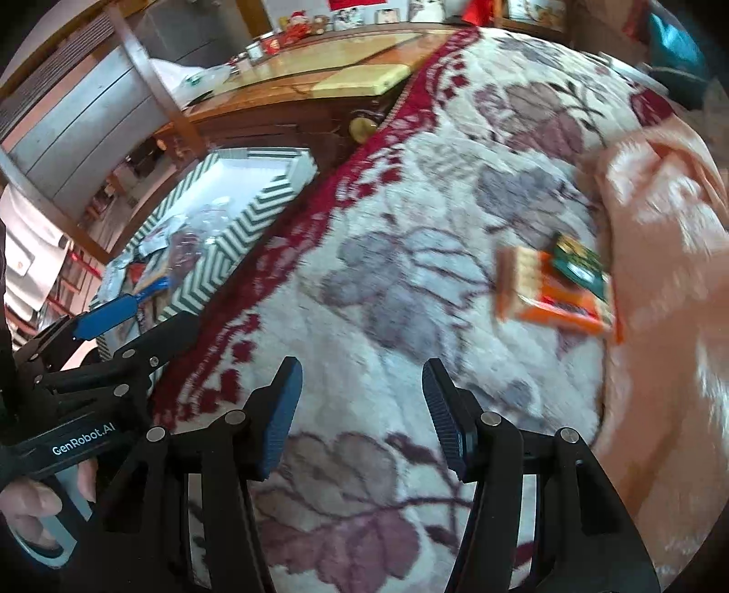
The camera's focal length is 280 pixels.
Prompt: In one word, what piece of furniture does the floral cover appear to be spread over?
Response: Bed

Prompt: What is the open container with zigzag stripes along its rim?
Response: A storage box

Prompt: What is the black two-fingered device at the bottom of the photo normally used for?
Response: Gripping and picking up objects

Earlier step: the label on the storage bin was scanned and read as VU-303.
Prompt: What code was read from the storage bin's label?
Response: The code read from the storage bin's label was VU-303.

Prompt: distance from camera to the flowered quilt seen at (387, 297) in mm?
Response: 205 millimeters

